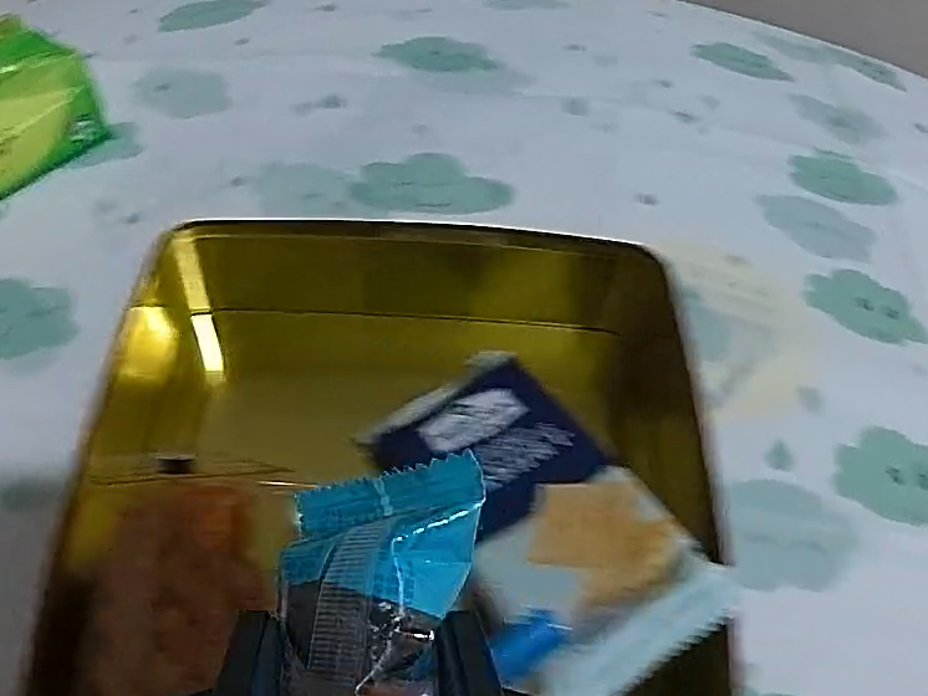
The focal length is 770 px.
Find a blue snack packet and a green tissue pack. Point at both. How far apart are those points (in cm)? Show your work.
Blue snack packet: at (380, 557), depth ≈ 11.4 cm
Green tissue pack: at (0, 102), depth ≈ 31.0 cm
Difference across the image ≈ 24.8 cm
Depth difference = 31.0 − 11.4 = 19.6 cm
Total distance = √(difference across the image² + depth difference²) = √(24.8² + 19.6²) = 31.6 cm
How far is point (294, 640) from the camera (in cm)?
11.5
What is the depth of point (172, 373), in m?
0.265
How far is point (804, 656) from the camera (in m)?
0.214
